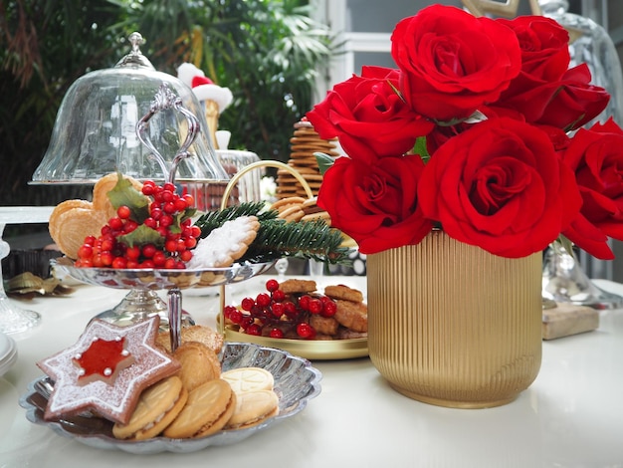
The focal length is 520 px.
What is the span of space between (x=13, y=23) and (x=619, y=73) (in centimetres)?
303

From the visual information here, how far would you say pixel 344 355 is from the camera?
23.5 inches

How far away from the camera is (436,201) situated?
0.39 m

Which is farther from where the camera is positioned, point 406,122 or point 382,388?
point 382,388

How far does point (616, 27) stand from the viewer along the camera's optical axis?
2.12 m

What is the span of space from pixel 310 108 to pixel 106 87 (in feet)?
9.71

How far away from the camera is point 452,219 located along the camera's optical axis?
0.37m

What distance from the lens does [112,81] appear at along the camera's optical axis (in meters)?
0.86

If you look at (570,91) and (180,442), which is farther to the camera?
(570,91)

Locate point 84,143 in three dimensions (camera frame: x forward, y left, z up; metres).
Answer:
(0.82, 0.36, 0.14)

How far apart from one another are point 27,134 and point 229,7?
1.54 metres

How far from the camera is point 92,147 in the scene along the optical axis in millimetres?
812

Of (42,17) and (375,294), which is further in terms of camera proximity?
(42,17)

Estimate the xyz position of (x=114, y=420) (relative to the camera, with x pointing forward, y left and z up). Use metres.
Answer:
(0.35, 0.13, -0.13)

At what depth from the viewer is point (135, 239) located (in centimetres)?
44

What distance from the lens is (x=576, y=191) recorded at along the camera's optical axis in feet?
1.23

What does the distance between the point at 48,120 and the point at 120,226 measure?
3046 millimetres

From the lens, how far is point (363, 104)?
1.39 feet

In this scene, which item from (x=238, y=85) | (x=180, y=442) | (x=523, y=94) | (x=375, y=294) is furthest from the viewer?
(x=238, y=85)

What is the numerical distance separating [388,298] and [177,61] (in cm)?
329

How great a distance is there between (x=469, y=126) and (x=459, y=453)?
0.84ft

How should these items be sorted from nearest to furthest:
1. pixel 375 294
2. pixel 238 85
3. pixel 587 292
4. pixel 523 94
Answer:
pixel 523 94, pixel 375 294, pixel 587 292, pixel 238 85

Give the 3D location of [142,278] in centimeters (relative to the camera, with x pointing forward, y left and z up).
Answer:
(41, 13, -3)
